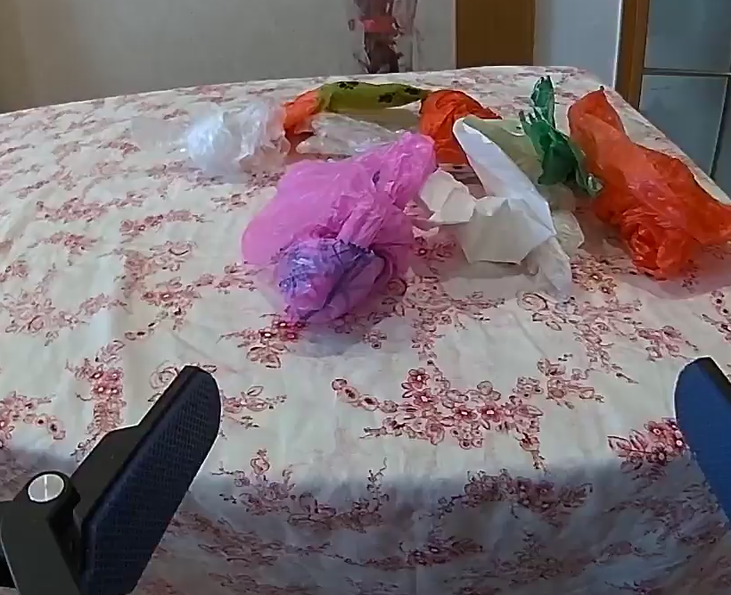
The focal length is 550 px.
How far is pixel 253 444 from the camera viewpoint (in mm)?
233

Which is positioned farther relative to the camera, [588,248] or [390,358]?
[588,248]

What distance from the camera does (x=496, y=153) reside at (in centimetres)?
28.4

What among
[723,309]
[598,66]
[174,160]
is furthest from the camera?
[598,66]

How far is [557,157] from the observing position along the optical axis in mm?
309

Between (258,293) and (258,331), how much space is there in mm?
35

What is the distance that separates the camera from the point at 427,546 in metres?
0.243

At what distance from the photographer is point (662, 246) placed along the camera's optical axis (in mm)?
279

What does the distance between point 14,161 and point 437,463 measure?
59.2cm

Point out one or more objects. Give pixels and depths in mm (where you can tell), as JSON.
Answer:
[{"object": "orange bag", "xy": [646, 192], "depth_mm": 279}, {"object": "green bag", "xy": [554, 144], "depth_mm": 304}, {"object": "pink plastic bag", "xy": [344, 218], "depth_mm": 276}, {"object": "clear crumpled bag", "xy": [228, 139]}, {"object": "table", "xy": [4, 274], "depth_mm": 349}]

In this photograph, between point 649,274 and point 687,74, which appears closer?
point 649,274

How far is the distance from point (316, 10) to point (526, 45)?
1.448 ft

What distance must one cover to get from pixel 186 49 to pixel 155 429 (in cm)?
116.1

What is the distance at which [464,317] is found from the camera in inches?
11.43

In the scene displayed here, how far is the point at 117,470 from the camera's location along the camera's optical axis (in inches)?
3.19

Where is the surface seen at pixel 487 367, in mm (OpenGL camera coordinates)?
(57, -34, -259)

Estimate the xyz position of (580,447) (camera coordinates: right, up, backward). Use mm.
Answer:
(88, -66, -214)

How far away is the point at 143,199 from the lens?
43.1 cm
